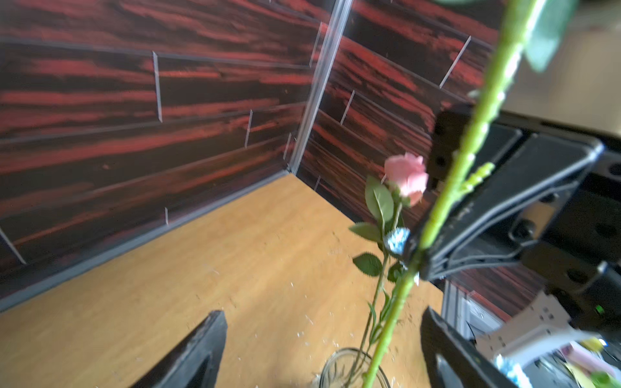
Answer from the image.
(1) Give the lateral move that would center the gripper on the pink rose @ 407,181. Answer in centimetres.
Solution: right 11
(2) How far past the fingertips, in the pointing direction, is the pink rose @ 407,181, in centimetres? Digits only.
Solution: 18
